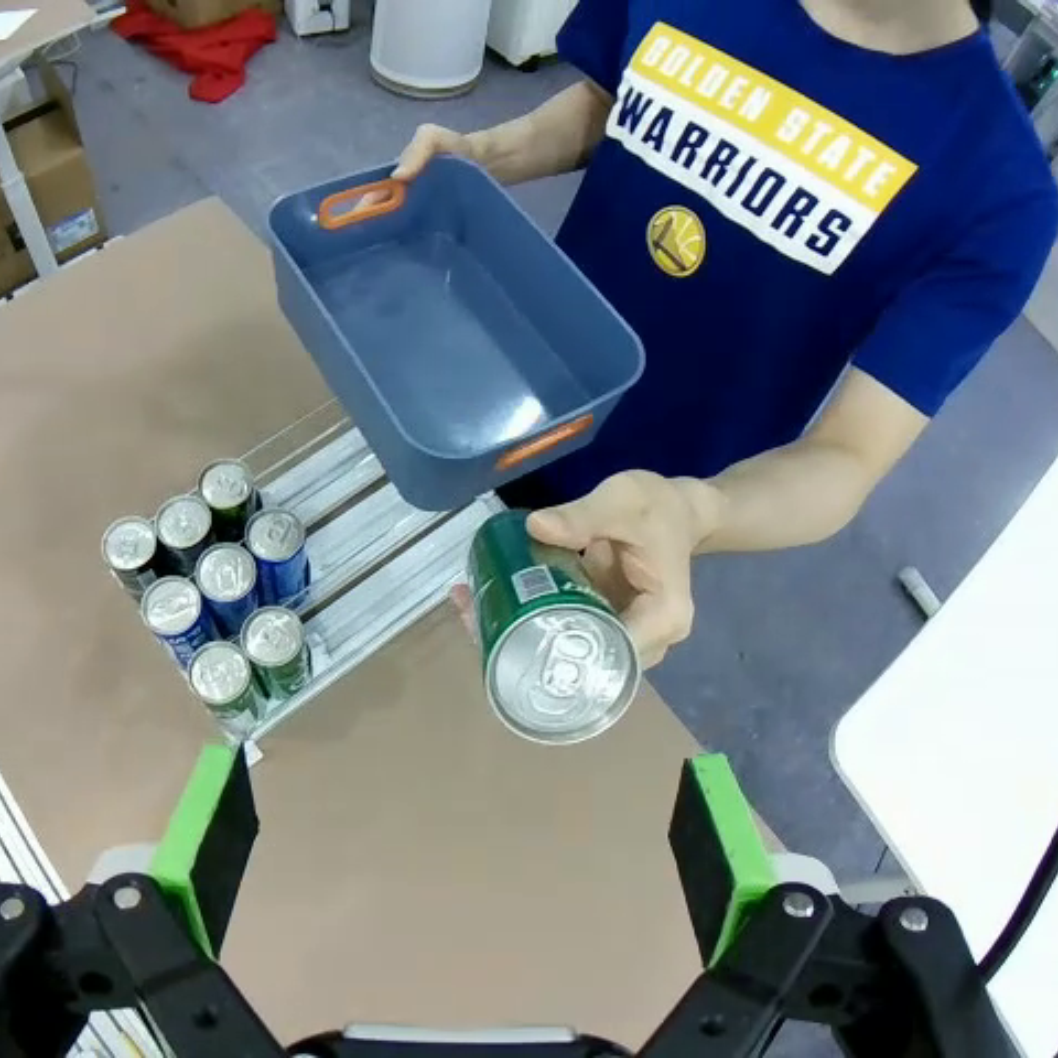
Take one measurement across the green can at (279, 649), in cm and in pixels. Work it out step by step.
Actual span ≈ 5.0 cm
Edges: (251, 664), (304, 637)
Span in pixels = √((304 − 251)² + (664 − 637)²) = 59 px
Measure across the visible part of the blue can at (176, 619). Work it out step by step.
Actual span ≈ 5.0 cm
Edges: (158, 635), (202, 598)
Span in pixels = √((202 − 158)² + (635 − 598)²) = 57 px
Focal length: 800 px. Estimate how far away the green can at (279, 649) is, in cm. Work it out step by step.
Depth = focal length × actual span ÷ span in pixels = 800 × 5.0 ÷ 59 = 67.8 cm
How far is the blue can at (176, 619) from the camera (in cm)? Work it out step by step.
Depth = focal length × actual span ÷ span in pixels = 800 × 5.0 ÷ 57 = 70.2 cm
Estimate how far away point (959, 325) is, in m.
0.540
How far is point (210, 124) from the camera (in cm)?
249.9
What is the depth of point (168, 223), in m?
1.060
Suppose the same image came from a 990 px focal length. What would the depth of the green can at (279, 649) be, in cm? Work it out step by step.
Depth = focal length × actual span ÷ span in pixels = 990 × 5.0 ÷ 59 = 83.9 cm
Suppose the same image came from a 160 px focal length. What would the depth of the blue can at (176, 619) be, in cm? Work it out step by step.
Depth = focal length × actual span ÷ span in pixels = 160 × 5.0 ÷ 57 = 14.0 cm
